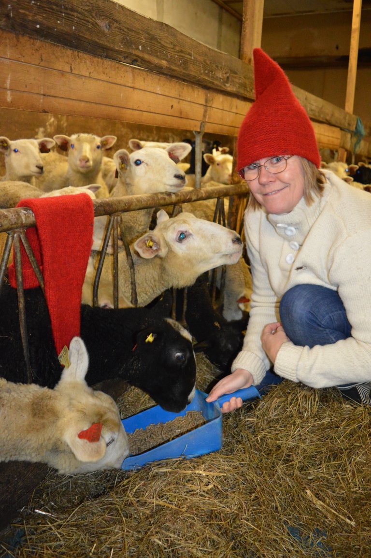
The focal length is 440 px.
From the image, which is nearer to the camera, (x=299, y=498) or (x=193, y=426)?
(x=299, y=498)

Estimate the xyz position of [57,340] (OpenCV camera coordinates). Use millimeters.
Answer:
(-604, 290, 2094)

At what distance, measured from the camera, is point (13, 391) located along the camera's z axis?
76.7 inches

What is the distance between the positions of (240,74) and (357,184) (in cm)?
337

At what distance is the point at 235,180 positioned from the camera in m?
4.84

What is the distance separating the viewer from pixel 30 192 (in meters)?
3.31

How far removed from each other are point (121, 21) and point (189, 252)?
4.46ft

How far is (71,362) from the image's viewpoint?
2.05 meters

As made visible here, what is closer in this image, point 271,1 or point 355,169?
point 355,169

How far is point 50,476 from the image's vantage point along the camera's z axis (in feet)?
7.29

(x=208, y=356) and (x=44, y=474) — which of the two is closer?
(x=44, y=474)

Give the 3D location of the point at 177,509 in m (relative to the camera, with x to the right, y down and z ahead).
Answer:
(-0.04, 0.97, 1.86)

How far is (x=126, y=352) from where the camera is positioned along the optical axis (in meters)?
2.31

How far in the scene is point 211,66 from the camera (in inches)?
140

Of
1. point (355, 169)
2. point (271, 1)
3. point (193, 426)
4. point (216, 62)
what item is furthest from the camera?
point (271, 1)

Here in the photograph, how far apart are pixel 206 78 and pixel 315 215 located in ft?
6.29

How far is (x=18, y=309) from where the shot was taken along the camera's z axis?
83.0 inches

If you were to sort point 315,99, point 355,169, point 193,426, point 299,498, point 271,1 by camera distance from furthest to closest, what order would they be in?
point 271,1 → point 355,169 → point 315,99 → point 193,426 → point 299,498

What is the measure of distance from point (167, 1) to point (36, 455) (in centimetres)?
868

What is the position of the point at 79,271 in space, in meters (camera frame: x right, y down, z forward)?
(-0.50, -0.03, 2.11)

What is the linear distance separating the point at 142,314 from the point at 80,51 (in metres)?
1.48

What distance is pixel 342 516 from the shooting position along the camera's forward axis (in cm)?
180

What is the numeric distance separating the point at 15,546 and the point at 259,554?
3.25 feet
